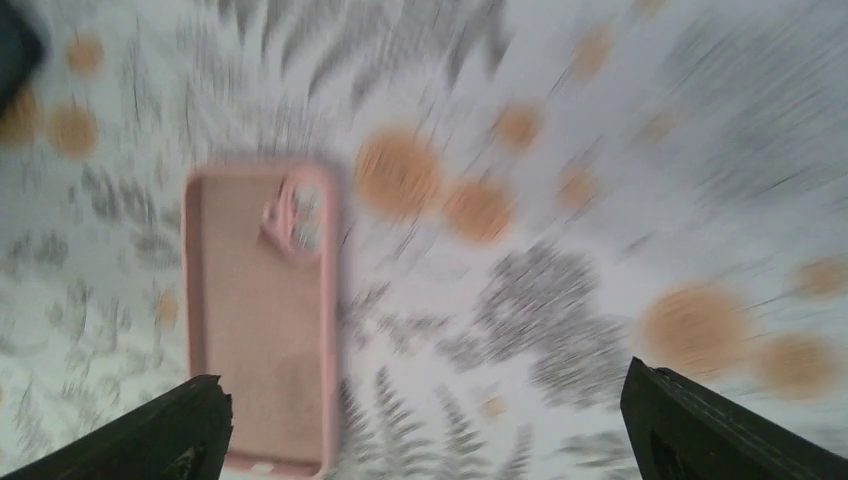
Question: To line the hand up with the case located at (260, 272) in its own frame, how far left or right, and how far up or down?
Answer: 8.6 cm left and 3.1 cm down

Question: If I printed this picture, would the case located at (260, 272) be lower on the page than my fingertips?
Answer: no

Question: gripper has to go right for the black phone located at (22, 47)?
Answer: no

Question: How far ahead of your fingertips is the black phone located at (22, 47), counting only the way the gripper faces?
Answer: ~15.8 cm

